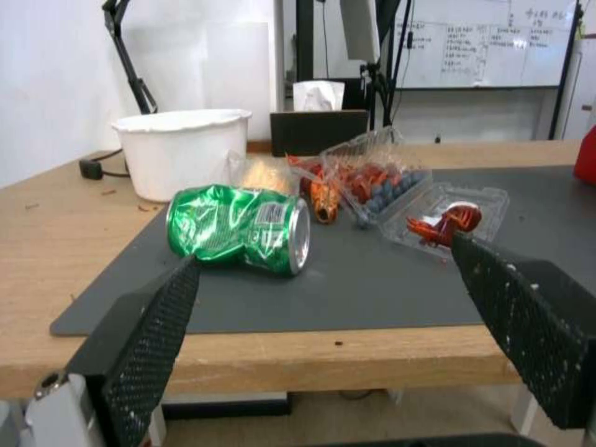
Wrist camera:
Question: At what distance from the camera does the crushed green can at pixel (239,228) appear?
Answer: Roughly 0.299 m.

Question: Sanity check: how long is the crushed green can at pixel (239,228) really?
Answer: Roughly 0.145 m.

